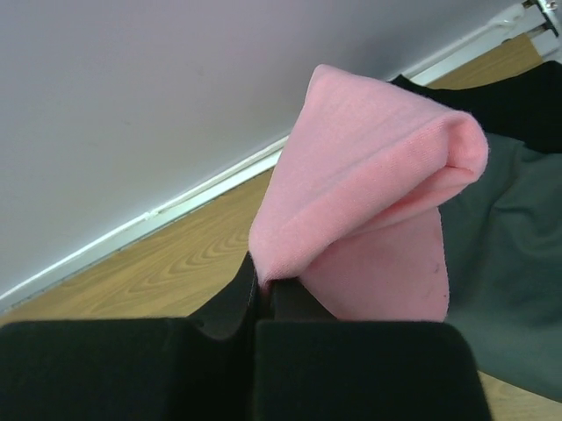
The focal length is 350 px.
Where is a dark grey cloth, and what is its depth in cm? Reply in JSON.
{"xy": [502, 224], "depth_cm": 27.9}
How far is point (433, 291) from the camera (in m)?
0.14
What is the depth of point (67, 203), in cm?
40.1
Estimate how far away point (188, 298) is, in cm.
47.9
